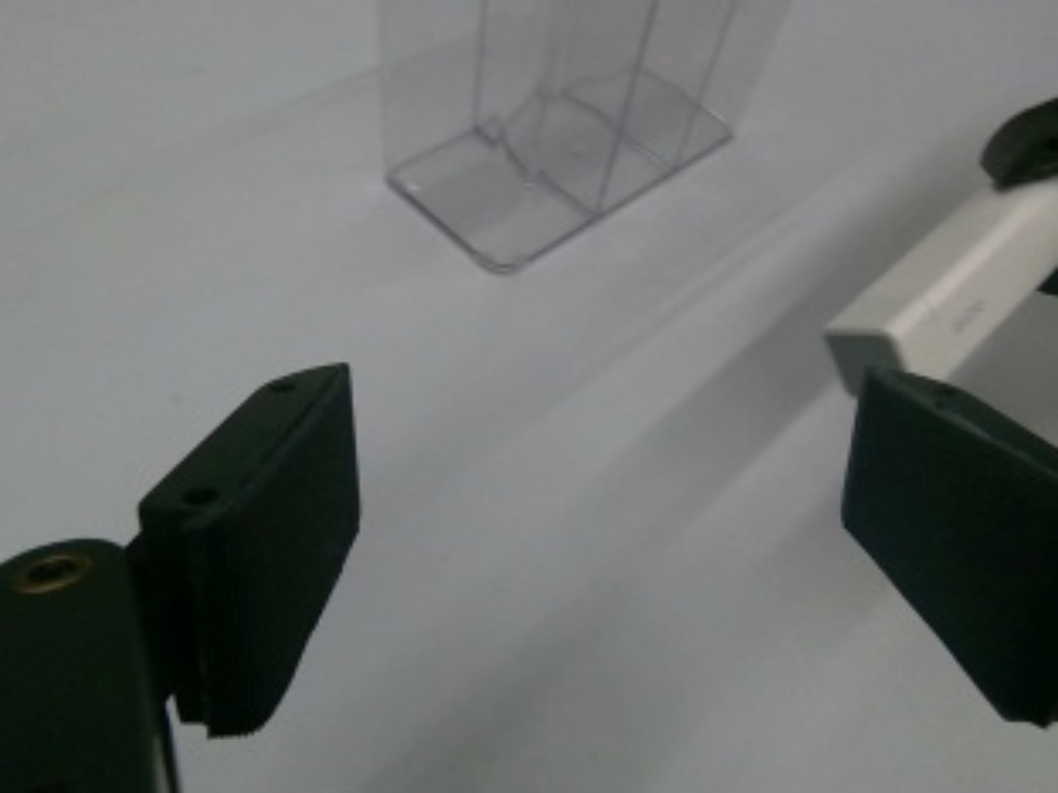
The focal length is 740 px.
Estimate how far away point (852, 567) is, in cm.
18.5
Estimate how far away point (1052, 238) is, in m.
0.160
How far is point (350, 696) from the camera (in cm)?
15.2
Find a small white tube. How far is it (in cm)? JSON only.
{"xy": [924, 316], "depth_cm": 14.4}
